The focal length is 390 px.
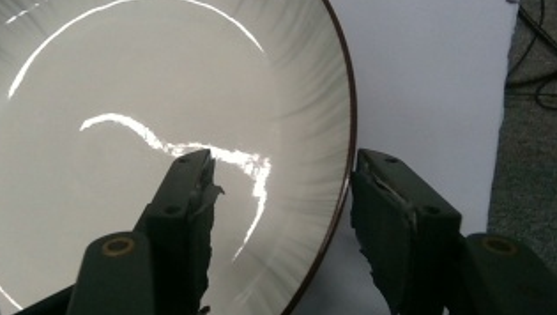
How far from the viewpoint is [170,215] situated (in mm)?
72

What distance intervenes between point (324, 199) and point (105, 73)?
4.29 inches

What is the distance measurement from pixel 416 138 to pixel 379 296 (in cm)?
5.3

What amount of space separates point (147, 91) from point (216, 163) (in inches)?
1.73

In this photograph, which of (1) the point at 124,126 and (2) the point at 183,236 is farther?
(1) the point at 124,126

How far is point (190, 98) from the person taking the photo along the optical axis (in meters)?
0.145

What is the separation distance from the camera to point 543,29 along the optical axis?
782 millimetres

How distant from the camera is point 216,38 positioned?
0.482 ft

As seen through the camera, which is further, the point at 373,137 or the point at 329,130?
the point at 373,137

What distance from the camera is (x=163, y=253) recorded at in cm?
7.3

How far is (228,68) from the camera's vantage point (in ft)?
0.470

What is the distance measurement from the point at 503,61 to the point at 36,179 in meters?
0.181

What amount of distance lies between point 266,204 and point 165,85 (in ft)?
0.210

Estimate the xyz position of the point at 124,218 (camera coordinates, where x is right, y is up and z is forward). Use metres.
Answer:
(-0.057, -0.023, 0.139)

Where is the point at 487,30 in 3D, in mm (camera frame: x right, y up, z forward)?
(72, 44, 138)

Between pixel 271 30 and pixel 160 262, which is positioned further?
pixel 271 30

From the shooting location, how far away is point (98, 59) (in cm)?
15.8

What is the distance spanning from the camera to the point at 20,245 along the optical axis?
0.469 ft

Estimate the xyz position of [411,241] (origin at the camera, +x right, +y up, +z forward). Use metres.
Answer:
(0.024, -0.015, 0.072)

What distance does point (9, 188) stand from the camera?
5.98 inches

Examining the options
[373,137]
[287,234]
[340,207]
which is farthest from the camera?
[373,137]

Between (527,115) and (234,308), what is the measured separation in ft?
2.636

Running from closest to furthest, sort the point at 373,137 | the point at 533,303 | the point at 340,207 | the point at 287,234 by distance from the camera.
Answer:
the point at 533,303
the point at 340,207
the point at 287,234
the point at 373,137
